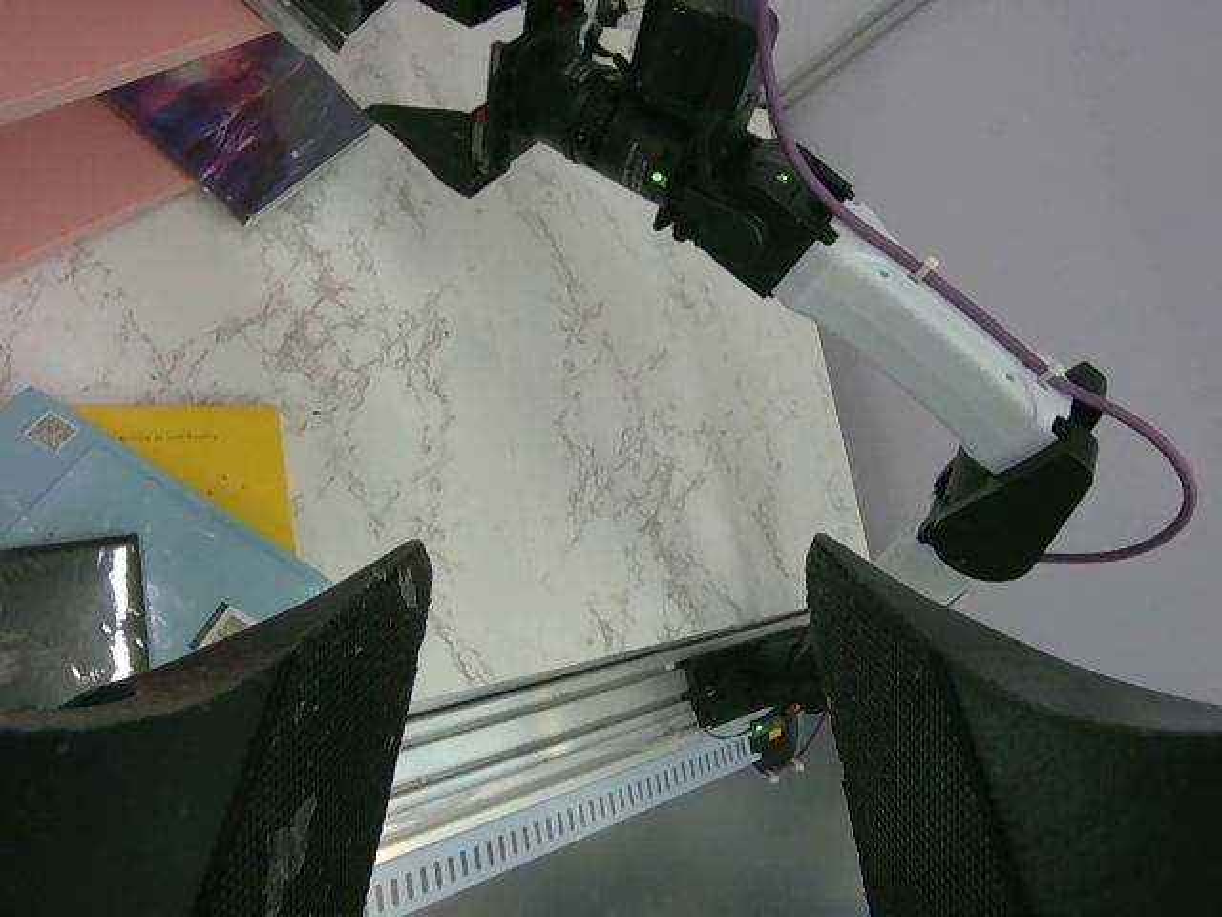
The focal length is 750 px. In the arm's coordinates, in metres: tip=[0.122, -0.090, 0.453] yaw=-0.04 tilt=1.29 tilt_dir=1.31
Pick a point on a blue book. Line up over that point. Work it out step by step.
Blue book: at (73, 486)
Where the gripper would land: (201, 671)
Offset right in the picture ≈ -0.090 m
Offset up in the picture ≈ 0.101 m
Picture right, in the arm's axes = (cos(yaw), sin(yaw)) = (cos(-0.04), sin(-0.04)) = (0.999, -0.040)
Picture up, in the arm's axes = (-sin(yaw), cos(yaw)) = (0.040, 0.999)
Move = offset right · picture right + offset up · picture up = -0.090 · (0.999, -0.040) + 0.101 · (0.040, 0.999) = (-0.086, 0.104) m
New position = tip + move = (0.122, -0.090) + (-0.086, 0.104) = (0.036, 0.014) m
Length of the move = √((-0.086)² + 0.104²) = 0.135 m
Lined up before moving (within 0.02 m)? 0.135 ≥ 0.02, so no
